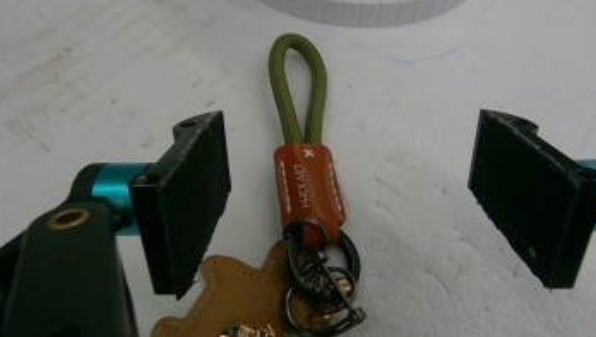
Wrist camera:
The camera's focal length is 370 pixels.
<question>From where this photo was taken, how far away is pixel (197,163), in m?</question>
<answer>around 0.089 meters</answer>
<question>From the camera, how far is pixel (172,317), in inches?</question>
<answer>around 4.7 inches</answer>
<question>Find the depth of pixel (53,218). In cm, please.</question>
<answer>around 7.1 centimeters</answer>
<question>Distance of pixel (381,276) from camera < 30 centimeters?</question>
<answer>yes</answer>
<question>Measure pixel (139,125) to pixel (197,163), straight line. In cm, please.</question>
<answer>around 8.9 centimeters</answer>
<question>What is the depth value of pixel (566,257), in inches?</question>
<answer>around 3.0 inches</answer>
